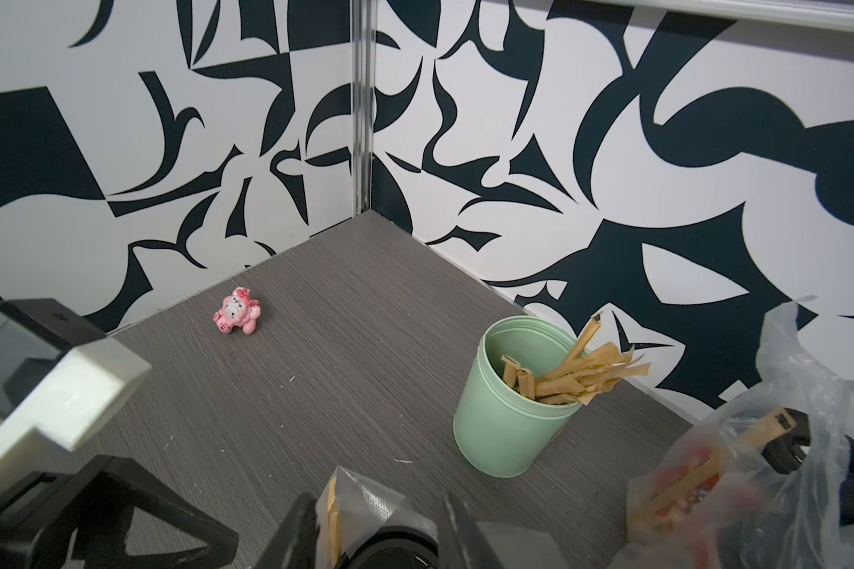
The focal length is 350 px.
So is the brown paper-wrapped stick at (561, 386) left of the fingers, or right of them? -> right
By how much should the gripper move forward to bring its tips level with the mint-green cup at (506, 427) (cm)? Roughly is fine. Number only. -> 20
What's the horizontal offset of the mint-green cup at (506, 427) from the tool tip in this view (cm)? Roughly is fine. Number only. Use signs: + is right. -> 12
How far forward must the end effector still travel before its fingertips come level with the brown paper-wrapped stick at (561, 386) (cm)? Roughly is fine. Number only. -> 15
